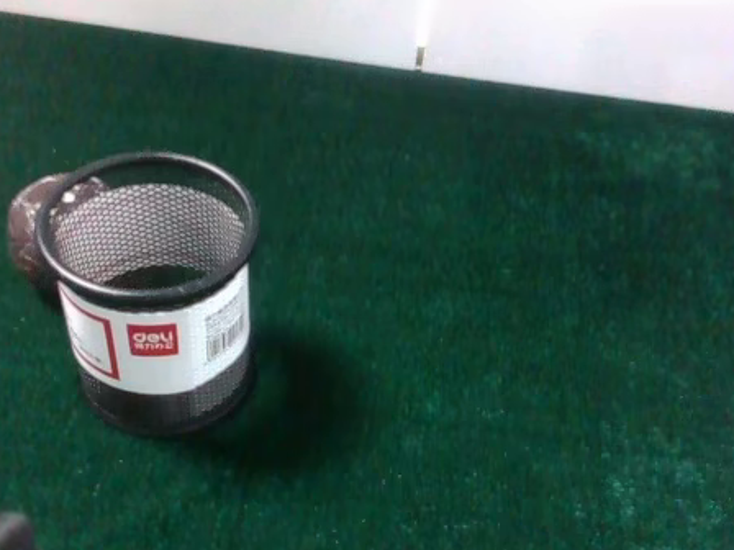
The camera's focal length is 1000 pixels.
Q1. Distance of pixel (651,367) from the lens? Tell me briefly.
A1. Pixel (651,367) sits about 50.1 centimetres away.

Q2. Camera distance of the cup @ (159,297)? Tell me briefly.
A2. Somewhere near 38.5 centimetres.

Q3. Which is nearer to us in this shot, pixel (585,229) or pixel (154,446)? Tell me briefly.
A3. Pixel (154,446) is closer to the camera.

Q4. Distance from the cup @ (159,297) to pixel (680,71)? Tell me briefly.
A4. My estimate is 42.0 centimetres.

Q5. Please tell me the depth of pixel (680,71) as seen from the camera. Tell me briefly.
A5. Roughly 65.9 centimetres.

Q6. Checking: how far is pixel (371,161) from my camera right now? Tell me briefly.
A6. Around 60.4 centimetres.

